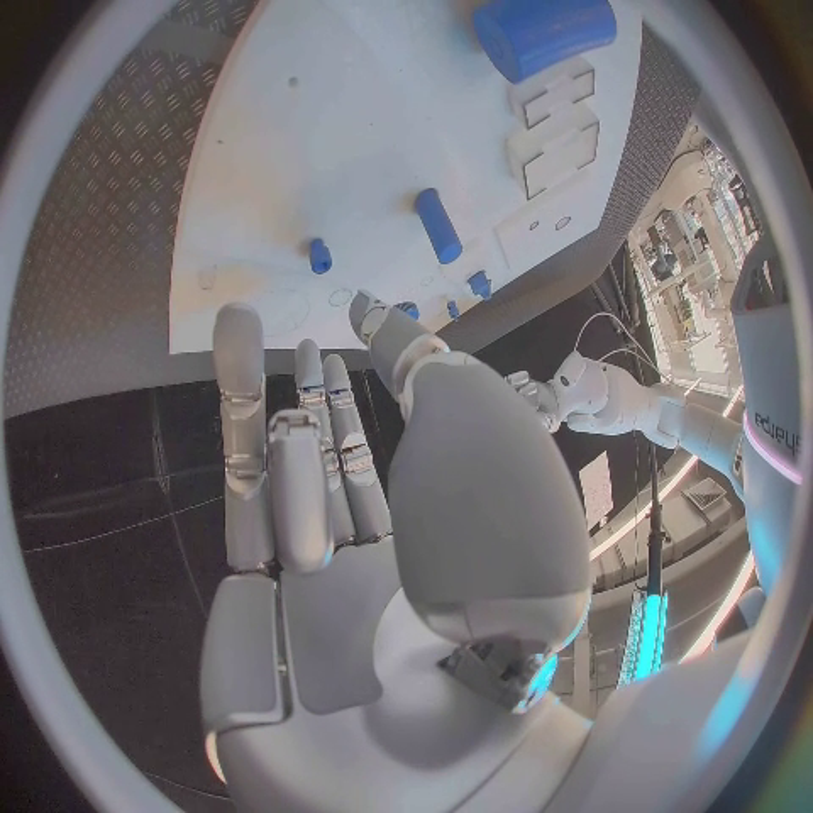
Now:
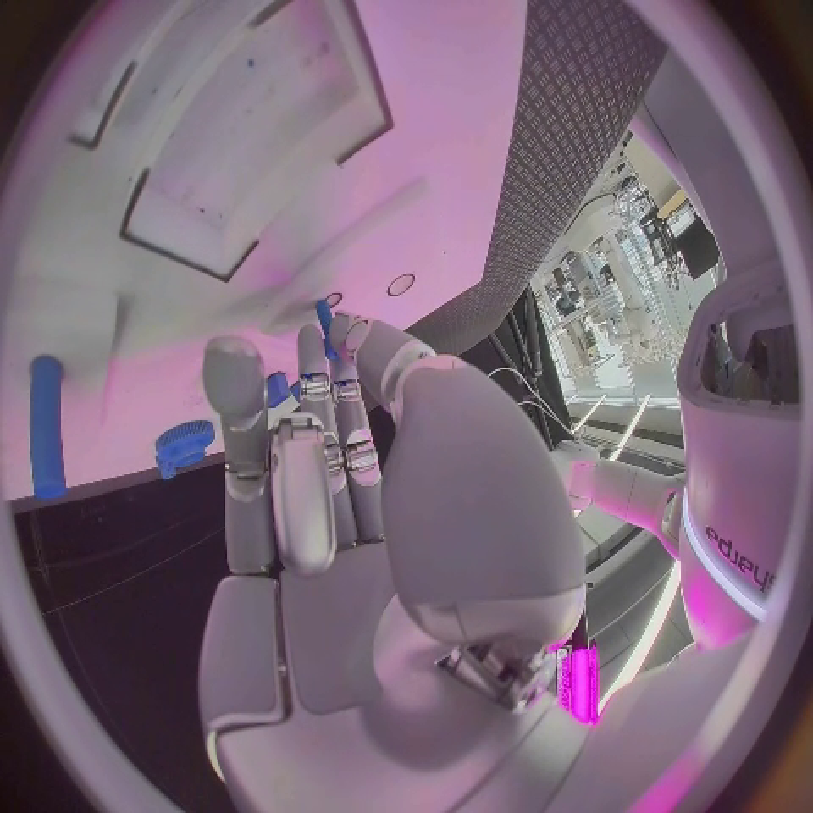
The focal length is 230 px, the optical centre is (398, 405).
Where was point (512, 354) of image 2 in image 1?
[611, 304]
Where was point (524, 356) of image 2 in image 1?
[622, 308]
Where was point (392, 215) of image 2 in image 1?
[571, 186]
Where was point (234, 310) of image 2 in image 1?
[496, 218]
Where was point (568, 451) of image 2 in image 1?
[659, 389]
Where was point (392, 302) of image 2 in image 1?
[552, 235]
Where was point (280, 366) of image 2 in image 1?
[485, 266]
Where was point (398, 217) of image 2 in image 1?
[572, 187]
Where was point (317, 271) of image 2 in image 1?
[536, 208]
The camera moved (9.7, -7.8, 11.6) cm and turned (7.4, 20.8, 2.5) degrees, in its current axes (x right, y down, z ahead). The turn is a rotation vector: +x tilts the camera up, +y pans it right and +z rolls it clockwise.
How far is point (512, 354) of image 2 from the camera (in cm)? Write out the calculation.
Match in image 1: (611, 304)
Lens distortion: too large to triangulate
Estimated depth ≈ 68.4 cm
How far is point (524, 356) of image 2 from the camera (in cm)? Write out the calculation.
Match in image 1: (622, 308)
Lens distortion: too large to triangulate
Estimated depth ≈ 64.9 cm
